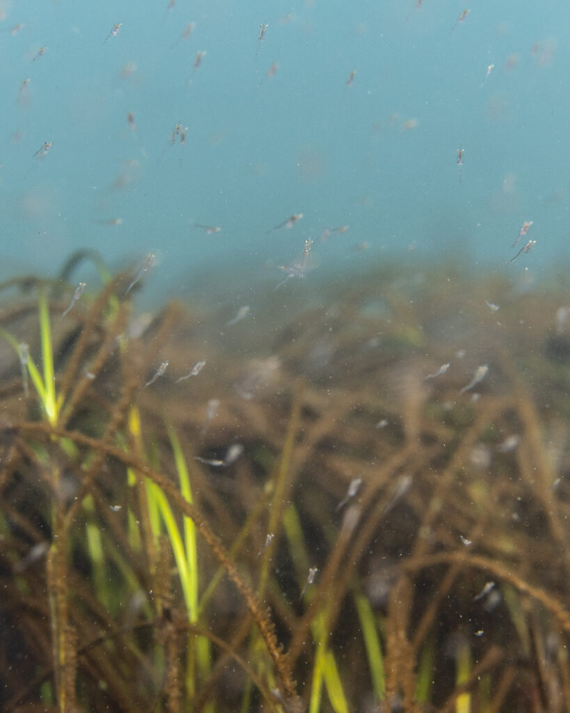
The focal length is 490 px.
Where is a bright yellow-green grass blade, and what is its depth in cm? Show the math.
Position in the image: (186, 527)
Endpoints: (171, 425), (197, 620)
Apparent size = sqrt((197 - 171)**2 + (620 - 425)**2) = 197 px
Actual size ~ 7.0 cm
Depth = focal length * actual size / apparent size = 490 * 7.0 / 197 = 17.4 cm
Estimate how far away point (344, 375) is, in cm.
23.4
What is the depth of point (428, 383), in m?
0.23
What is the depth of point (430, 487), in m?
0.19
